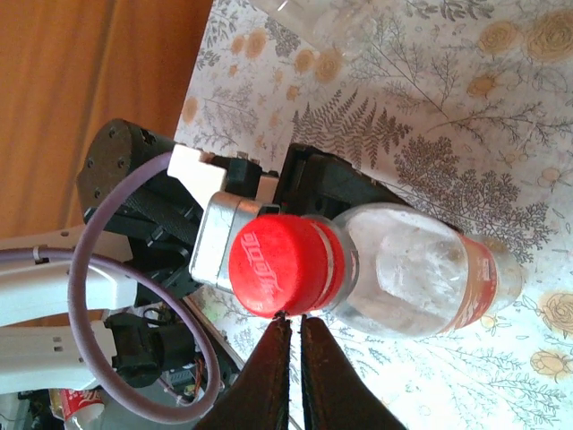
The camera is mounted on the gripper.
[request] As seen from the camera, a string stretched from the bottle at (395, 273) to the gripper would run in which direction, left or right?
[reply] left
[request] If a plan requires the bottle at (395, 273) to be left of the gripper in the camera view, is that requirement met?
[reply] no
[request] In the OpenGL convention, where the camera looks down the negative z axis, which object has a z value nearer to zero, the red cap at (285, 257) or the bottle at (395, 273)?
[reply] the red cap
